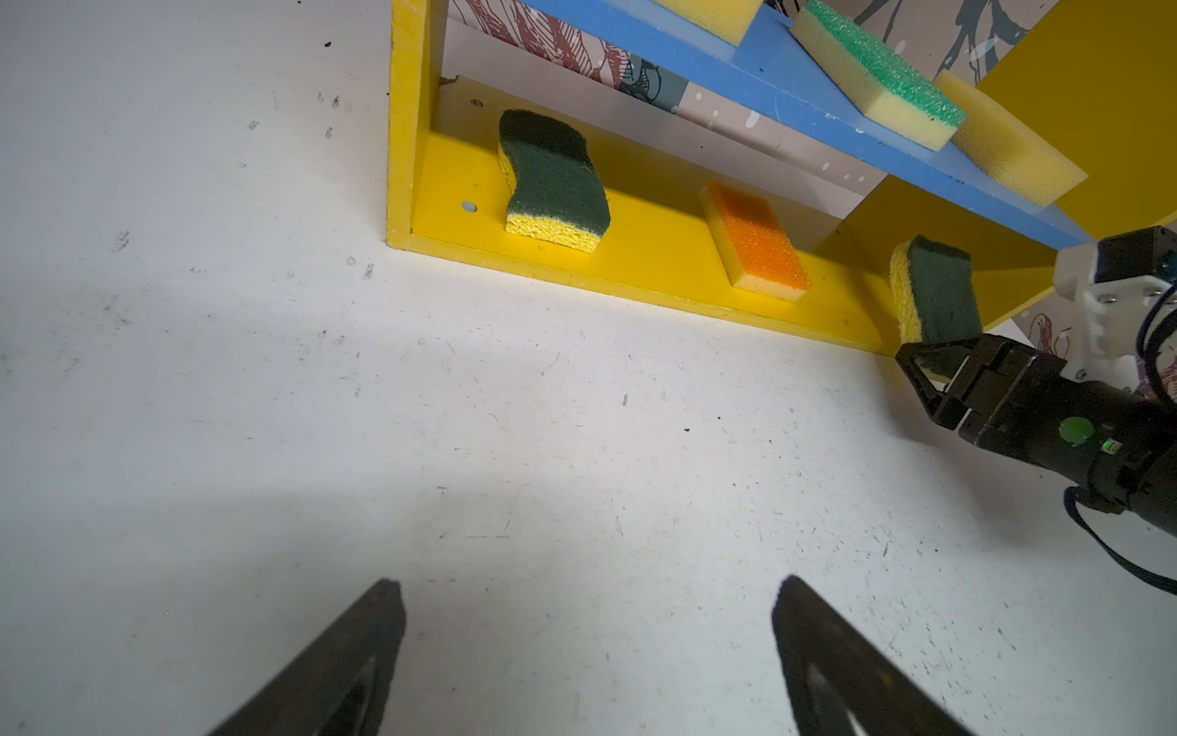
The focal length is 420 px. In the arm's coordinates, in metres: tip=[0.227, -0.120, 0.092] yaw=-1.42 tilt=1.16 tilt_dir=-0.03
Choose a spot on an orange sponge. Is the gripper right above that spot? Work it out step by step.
Orange sponge: pixel (756, 240)
Spot straight below the gripper: (496, 645)
Error right in the picture: about 0.183 m
Error up in the picture: about 0.274 m
Picture right, in the arm's axes = (cos(yaw), sin(yaw)) = (cos(-1.42), sin(-1.42)) = (0.150, -0.989)
Picture up, in the arm's axes = (-sin(yaw), cos(yaw)) = (0.989, 0.150)
Move = error right * picture right + error up * picture up = 0.183 * (0.150, -0.989) + 0.274 * (0.989, 0.150) = (0.298, -0.140) m
New position = tip + move = (0.227, -0.120) + (0.298, -0.140) = (0.525, -0.260) m
Distance to move = sqrt(0.298^2 + (-0.140)^2) = 0.329 m
Lined up (within 0.02 m)? 0.329 >= 0.02, so no
